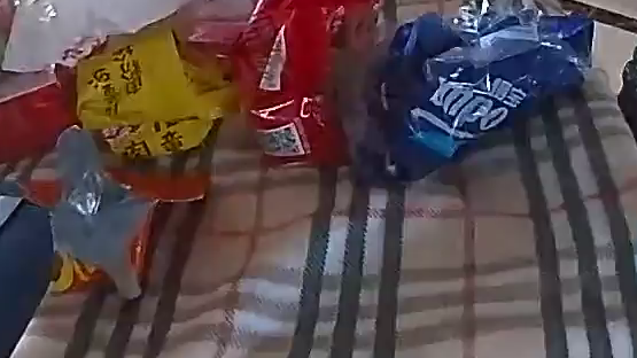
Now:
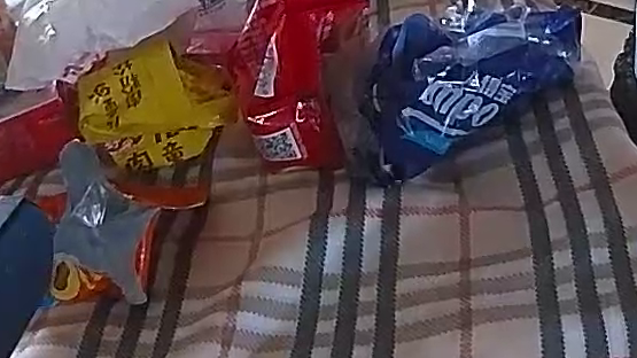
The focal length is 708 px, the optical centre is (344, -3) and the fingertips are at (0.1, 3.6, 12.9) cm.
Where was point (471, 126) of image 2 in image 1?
[479, 129]
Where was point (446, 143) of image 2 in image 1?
[453, 146]
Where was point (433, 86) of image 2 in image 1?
[444, 87]
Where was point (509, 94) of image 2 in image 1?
[518, 98]
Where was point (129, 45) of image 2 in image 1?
[131, 30]
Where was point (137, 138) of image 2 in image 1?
[135, 126]
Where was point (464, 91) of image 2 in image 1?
[474, 93]
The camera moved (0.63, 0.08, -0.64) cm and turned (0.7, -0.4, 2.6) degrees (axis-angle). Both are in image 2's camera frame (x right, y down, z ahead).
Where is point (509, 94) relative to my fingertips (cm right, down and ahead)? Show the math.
Same point in image 1: (518, 98)
Lens distortion: too large to triangulate
Estimated depth ≈ 27.0 cm
Right of the camera = (x - centre x) * depth / focal length = (509 - 344) * 27.0 / 708 = 6.3 cm
Down from the camera = (y - centre y) * depth / focal length = (94 - (-3)) * 27.0 / 708 = 3.7 cm
Offset = (right, down, depth) - fingertips = (6.3, 3.7, 27.0) - (0.1, 3.6, 12.9) = (6.2, 0.1, 14.1) cm
Between the fingers? no
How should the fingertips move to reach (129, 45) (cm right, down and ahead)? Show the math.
Same point in image 1: (131, 30)
Lens distortion: too large to triangulate
Estimated depth ≈ 28.7 cm
Right of the camera ≈ -9.0 cm
Down from the camera ≈ 2.0 cm
Offset = (right, down, depth) - fingertips = (-9.0, 2.0, 28.7) - (0.1, 3.6, 12.9) = (-9.1, -1.6, 15.8) cm
Between the fingers? no
